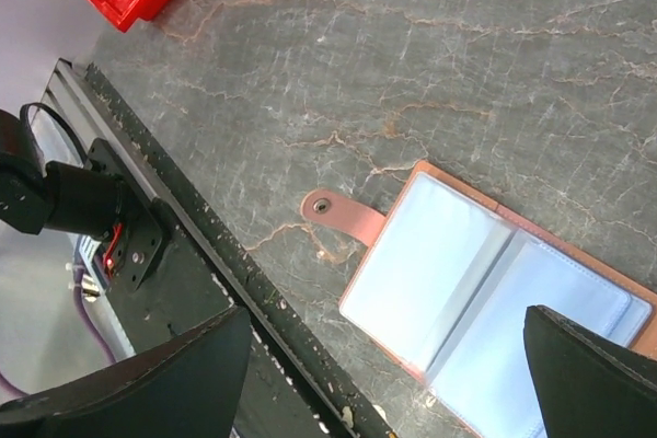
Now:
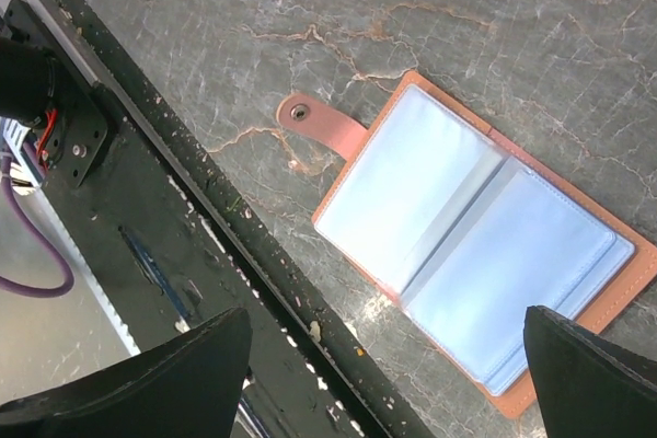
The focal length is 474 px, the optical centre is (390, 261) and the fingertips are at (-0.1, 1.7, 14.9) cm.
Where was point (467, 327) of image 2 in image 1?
[491, 403]
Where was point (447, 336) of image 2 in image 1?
[473, 413]
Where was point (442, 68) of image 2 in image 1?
[450, 155]
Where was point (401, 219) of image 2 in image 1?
[420, 297]
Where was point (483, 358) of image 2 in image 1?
[511, 434]
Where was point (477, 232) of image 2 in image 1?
[493, 304]
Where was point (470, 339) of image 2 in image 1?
[496, 415]
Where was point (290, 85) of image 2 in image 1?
[317, 184]
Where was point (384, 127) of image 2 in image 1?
[398, 212]
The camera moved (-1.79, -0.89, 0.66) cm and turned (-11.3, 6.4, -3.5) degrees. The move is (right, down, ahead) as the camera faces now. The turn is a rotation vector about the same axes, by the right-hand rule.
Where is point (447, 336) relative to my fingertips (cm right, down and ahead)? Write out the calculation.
In image 1: (473, 413)
Lens distortion: small
With the camera's turn undone = (473, 413) rotated by (11.3, -6.4, 3.5) degrees = (411, 317)
Disparity in x = 411 - 447 = -36 px
Pixels from centre = 411 - 390 = 21 px
Depth = (focal length · move right - pixels from centre · move ahead) / disparity = (474 · (-1.79) - 21 · 0.66) / (-36) = (-848.46 - 13.86) / (-36) = -862.32 / (-36) = 24.0 cm
Right of the camera = (x - centre x) · depth / focal length = (447 - 390) · 24.0 / 474 = 2.9 cm
Down from the camera = (y - centre y) · depth / focal length = (336 - 261) · 24.0 / 474 = 3.8 cm
Offset = (right, down, depth) - fingertips = (2.9, 3.8, 24.0) - (-0.1, 1.7, 14.9) = (3.0, 2.1, 9.1) cm
Between the fingers? no
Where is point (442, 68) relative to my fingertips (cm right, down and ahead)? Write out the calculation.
In image 1: (450, 155)
Lens distortion: small
With the camera's turn undone = (450, 155) rotated by (11.3, -6.4, 3.5) degrees = (408, 55)
Disparity in x = 408 - 442 = -34 px
Pixels from centre = 408 - 390 = 18 px
Depth = (focal length · move right - pixels from centre · move ahead) / disparity = (474 · (-1.79) - 18 · 0.66) / (-34) = (-848.46 - 11.88) / (-34) = -860.34 / (-34) = 25.3 cm
Right of the camera = (x - centre x) · depth / focal length = (442 - 390) · 25.3 / 474 = 2.8 cm
Down from the camera = (y - centre y) · depth / focal length = (68 - 261) · 25.3 / 474 = -10.3 cm
Offset = (right, down, depth) - fingertips = (2.8, -10.3, 25.3) - (-0.1, 1.7, 14.9) = (2.9, -12.0, 10.4) cm
Between the fingers? no
